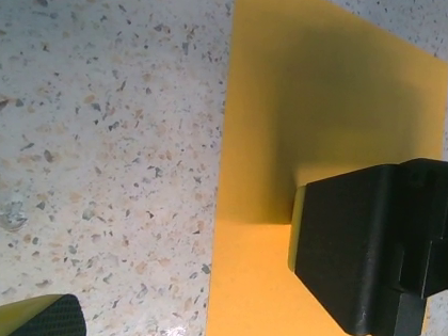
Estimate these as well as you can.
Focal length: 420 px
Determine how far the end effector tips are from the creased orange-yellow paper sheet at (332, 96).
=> ~14.2 centimetres
